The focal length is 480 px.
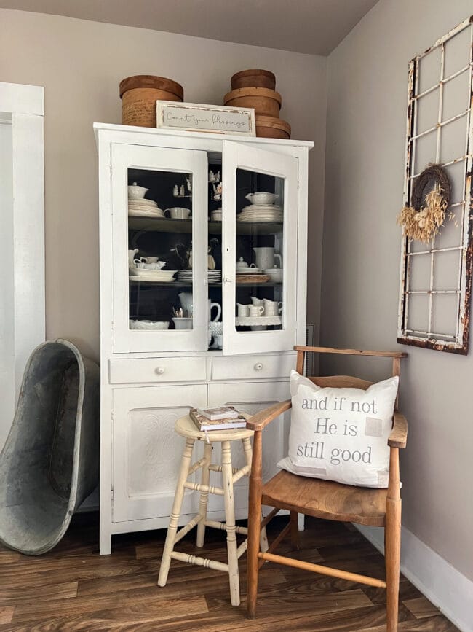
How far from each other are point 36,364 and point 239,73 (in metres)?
1.72

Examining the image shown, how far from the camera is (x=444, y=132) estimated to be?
1778 mm

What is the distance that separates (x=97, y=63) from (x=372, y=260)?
1.70 m

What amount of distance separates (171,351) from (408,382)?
1.02m

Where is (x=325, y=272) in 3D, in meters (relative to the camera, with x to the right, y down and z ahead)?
(0.51, -0.25, 2.75)

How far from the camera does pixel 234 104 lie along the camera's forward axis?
233cm

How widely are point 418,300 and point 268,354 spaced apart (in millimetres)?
707

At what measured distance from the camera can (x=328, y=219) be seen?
2.72 metres

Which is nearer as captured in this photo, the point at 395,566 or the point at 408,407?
the point at 395,566

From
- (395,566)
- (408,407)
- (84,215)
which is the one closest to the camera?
(395,566)

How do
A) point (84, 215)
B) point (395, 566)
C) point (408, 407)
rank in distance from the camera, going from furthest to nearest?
point (84, 215) > point (408, 407) > point (395, 566)

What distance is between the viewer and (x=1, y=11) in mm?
2324

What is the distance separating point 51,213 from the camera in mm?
2426

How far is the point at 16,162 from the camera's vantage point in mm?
2357

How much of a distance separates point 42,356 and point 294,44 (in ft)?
6.91

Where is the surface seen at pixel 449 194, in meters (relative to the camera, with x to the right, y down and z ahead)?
(0.77, -0.43, 1.73)

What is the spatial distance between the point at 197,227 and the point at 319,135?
3.58ft

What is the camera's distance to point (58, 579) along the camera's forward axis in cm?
193

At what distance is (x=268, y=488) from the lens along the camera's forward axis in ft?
5.72

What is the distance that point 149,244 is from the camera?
84.0 inches

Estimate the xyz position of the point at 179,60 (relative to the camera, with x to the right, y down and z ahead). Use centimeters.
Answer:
(-30, -135, 254)

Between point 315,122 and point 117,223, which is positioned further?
point 315,122

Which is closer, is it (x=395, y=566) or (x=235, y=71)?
(x=395, y=566)
